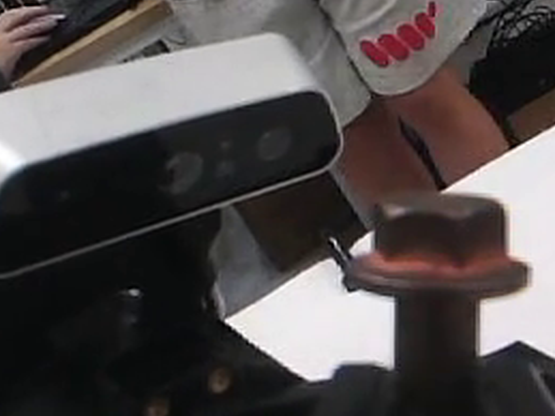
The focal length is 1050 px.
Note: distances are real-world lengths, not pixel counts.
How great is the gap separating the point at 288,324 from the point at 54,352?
51.8 centimetres

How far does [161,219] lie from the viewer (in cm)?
19.7

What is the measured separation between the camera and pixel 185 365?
20.6 cm

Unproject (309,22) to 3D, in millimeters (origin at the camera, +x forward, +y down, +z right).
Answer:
(1417, -250, 42)

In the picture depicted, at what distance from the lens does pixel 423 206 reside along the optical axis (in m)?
0.104

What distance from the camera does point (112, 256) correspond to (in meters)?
0.210

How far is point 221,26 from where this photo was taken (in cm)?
142.1

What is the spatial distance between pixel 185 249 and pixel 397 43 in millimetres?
1240

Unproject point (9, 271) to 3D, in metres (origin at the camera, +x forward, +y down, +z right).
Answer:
(0.186, 0.010, -0.044)

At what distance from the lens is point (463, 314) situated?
10.2 cm

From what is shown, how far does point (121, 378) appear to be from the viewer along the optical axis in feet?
0.674

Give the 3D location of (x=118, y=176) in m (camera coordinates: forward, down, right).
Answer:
(0.186, -0.005, -0.027)

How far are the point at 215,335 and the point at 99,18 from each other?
163.8 cm

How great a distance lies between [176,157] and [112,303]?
0.038 m

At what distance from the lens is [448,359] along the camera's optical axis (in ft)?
0.338

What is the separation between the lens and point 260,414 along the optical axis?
0.655 feet
